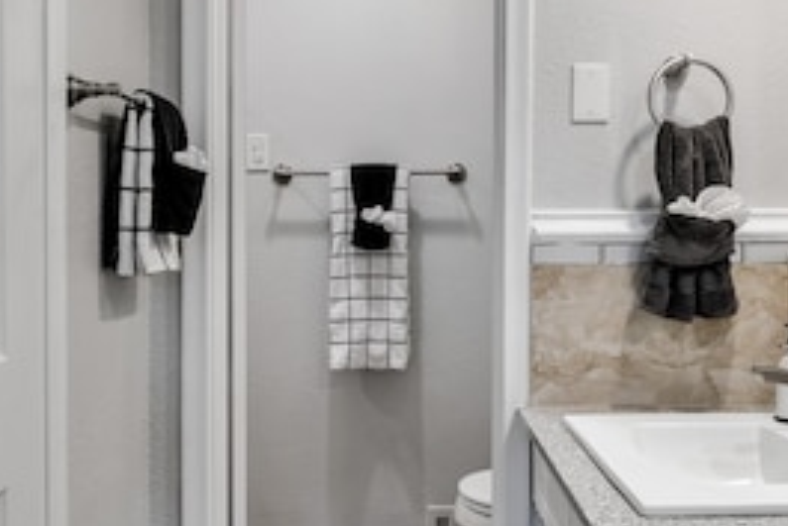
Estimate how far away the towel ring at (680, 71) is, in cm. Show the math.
Endpoints: (646, 89), (733, 89)
Physical span: about 18.9 cm
Apparent span = 733 - 646 = 87 px
Focal length: about 840 px
Depth = focal length * physical span / apparent span = 840 * 18.9 / 87 = 182.5 cm
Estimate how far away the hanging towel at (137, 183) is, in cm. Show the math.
Endpoints: (143, 90), (141, 276)
Physical span: about 33.5 cm
Apparent span = sqrt((143 - 141)^2 + (276 - 90)^2) = 186 px
Depth = focal length * physical span / apparent span = 840 * 33.5 / 186 = 151.3 cm
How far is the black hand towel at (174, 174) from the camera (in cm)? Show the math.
Endpoints: (175, 104), (178, 238)
Physical span: about 25.1 cm
Apparent span = sqrt((178 - 175)^2 + (238 - 104)^2) = 134 px
Depth = focal length * physical span / apparent span = 840 * 25.1 / 134 = 157.3 cm
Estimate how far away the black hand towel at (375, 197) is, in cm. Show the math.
Endpoints: (372, 164), (372, 252)
Physical span: about 29.3 cm
Apparent span = 252 - 164 = 88 px
Depth = focal length * physical span / apparent span = 840 * 29.3 / 88 = 279.7 cm
